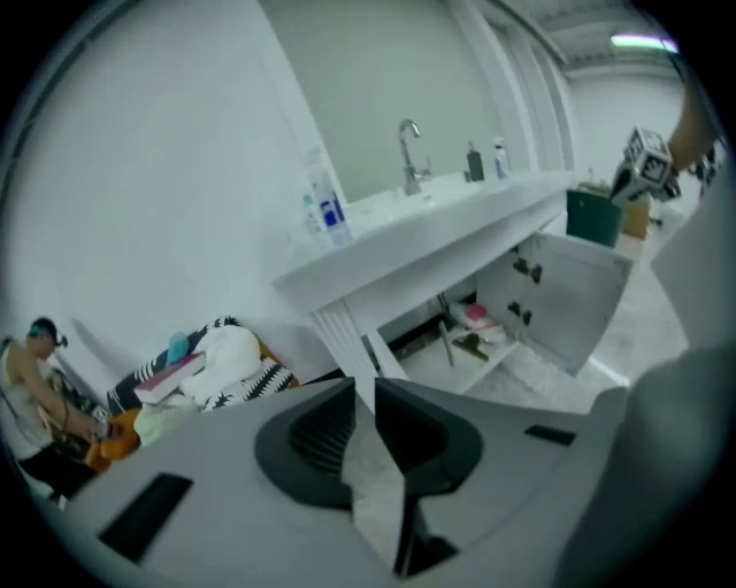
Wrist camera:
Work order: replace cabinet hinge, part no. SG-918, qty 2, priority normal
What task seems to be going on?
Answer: Tidying up a washroom area
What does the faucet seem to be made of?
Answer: It seems to be made of shiny metal.
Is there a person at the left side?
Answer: Yes, there is.
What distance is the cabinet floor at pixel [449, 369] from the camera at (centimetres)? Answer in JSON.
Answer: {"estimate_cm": 60.0}
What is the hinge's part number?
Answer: SG-918
